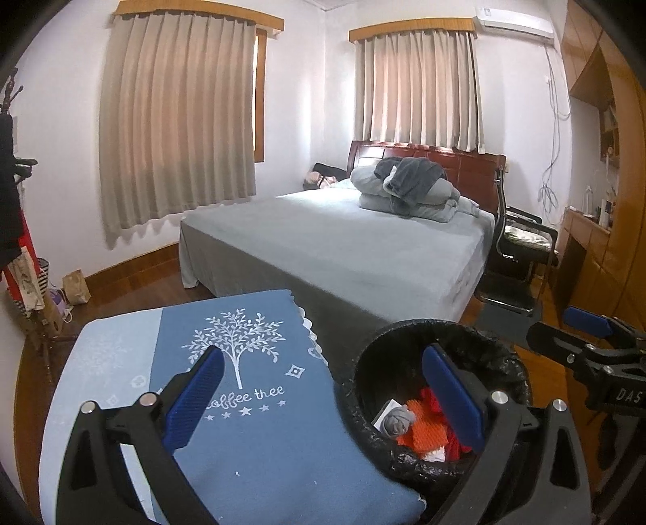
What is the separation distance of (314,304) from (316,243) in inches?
12.73

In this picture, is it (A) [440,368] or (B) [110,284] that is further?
(B) [110,284]

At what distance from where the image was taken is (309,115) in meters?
2.65

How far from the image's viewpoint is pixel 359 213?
62.78 inches

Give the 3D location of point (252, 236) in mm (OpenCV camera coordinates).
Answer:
(-328, -180, 1115)

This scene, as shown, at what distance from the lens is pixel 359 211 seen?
1.66 m

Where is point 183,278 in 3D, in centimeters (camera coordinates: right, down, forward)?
(-102.0, 2.5, 160.2)

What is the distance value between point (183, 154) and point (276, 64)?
153.6 centimetres

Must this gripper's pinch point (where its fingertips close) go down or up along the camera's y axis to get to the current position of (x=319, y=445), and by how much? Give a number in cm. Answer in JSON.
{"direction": "down", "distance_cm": 18.7}

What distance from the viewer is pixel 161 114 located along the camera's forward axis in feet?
4.53

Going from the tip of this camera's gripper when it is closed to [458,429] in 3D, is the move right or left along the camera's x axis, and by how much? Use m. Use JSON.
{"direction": "right", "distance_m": 0.051}

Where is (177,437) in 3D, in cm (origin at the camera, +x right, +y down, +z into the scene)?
(-5.0, 5.6, 6.1)

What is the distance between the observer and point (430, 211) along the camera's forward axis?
143.8cm

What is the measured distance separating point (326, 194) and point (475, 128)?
1624 mm

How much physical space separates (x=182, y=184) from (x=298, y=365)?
2041 millimetres

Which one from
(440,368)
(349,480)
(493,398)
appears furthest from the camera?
(349,480)

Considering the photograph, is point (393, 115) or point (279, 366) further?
point (393, 115)

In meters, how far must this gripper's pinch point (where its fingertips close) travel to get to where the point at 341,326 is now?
0.63

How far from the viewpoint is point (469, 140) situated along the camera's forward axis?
5.826ft

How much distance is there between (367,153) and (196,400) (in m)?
2.94

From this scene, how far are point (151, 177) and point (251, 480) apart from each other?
213.9 cm

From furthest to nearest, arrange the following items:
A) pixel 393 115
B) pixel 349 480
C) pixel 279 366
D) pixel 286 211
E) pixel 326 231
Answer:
pixel 393 115 → pixel 286 211 → pixel 326 231 → pixel 279 366 → pixel 349 480

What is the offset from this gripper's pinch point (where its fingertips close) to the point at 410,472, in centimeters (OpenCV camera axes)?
(10.2, 19.6, 7.5)

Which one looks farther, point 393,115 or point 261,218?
point 393,115

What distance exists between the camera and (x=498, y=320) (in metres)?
1.23

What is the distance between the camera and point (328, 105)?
2684 millimetres

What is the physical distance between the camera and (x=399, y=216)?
152.5cm
